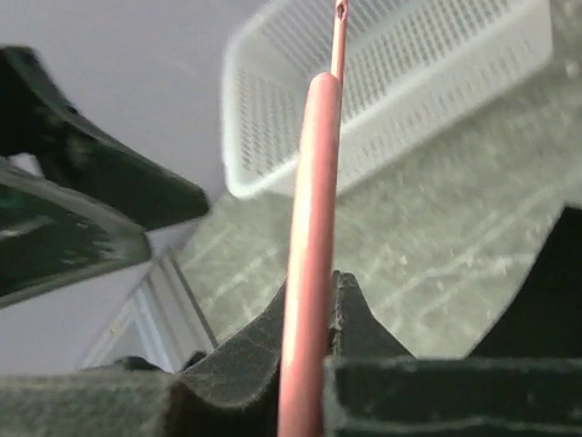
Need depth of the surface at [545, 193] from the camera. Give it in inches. Roughly 16.2 in from the viewpoint.
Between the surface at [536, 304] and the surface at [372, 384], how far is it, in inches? 15.2 in or so.
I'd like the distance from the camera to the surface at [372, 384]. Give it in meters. Somewhere near 0.033 m.
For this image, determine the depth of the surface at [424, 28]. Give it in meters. That's 0.590 m.
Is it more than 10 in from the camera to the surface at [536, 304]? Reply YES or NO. YES
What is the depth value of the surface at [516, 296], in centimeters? Close to 38.7 cm.
